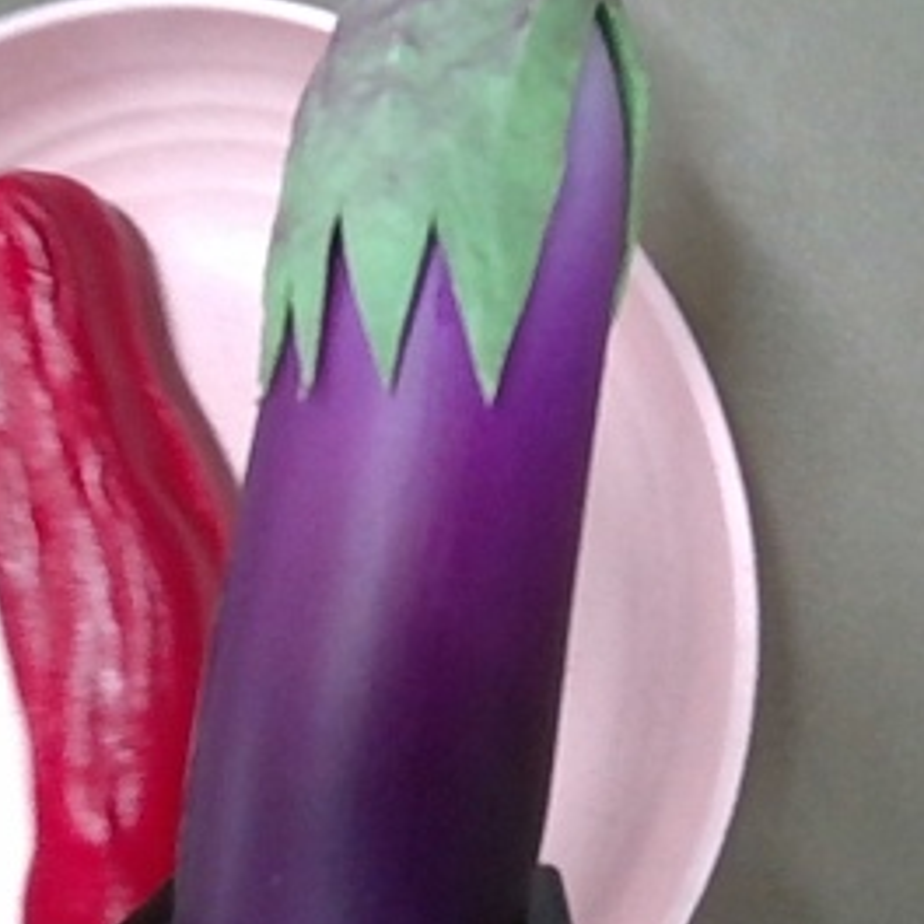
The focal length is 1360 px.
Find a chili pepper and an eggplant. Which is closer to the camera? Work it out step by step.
Chili pepper: at (103, 484), depth: about 21.3 cm
Eggplant: at (369, 782), depth: about 12.2 cm
Depths: 12.2 < 21.3
Closer to the camera: eggplant
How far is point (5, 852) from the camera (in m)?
0.25
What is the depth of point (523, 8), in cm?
12.6
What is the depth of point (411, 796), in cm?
12.2
